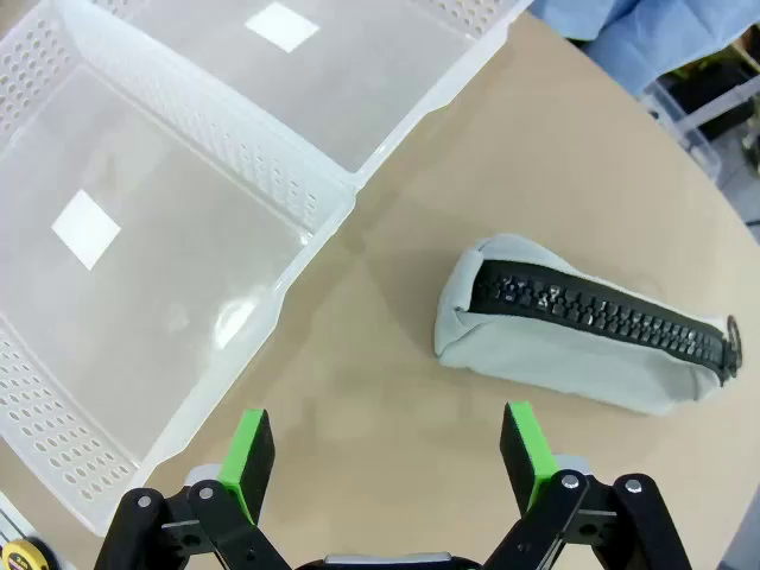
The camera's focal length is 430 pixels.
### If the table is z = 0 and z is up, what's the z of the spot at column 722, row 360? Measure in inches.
3.3

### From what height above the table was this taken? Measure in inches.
10.4

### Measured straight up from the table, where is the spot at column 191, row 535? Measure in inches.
6.5

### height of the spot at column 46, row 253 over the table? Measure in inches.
0.0

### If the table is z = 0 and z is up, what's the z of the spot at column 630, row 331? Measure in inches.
3.6

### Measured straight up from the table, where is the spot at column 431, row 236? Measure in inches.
0.0

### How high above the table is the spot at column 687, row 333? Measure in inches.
3.7

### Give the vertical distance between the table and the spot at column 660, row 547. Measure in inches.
7.9

